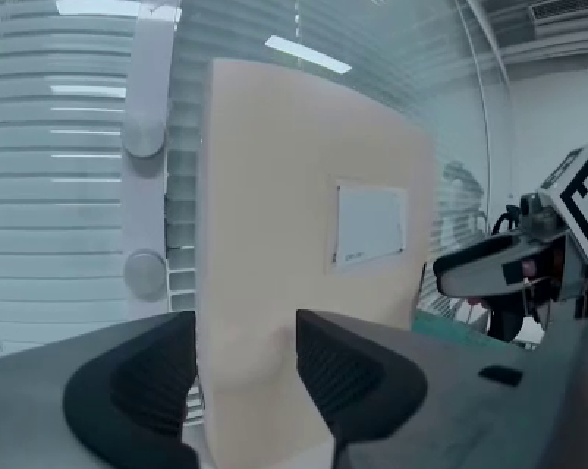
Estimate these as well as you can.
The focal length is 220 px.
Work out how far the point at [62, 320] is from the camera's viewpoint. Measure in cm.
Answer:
~13.1 cm
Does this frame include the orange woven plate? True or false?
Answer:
false
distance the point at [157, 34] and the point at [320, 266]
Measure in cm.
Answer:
~21.2 cm
